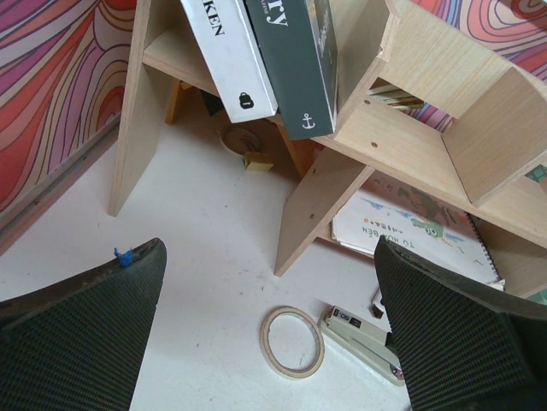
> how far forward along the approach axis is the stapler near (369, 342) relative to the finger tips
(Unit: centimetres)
6.6 cm
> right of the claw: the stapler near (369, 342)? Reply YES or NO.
YES
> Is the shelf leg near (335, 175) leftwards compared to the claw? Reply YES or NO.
NO
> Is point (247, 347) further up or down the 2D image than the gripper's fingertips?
down
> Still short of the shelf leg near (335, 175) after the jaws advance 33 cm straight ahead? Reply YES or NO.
NO
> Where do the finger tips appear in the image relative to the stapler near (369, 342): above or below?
above
